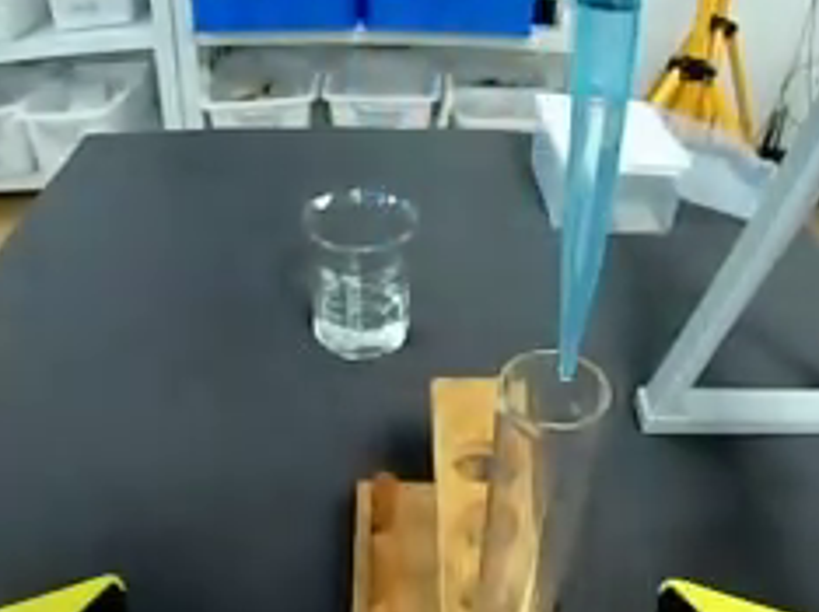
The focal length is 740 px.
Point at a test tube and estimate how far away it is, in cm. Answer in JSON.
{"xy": [547, 414], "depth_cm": 13.3}
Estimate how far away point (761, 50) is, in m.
2.192
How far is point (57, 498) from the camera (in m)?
0.354
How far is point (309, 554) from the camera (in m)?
0.337
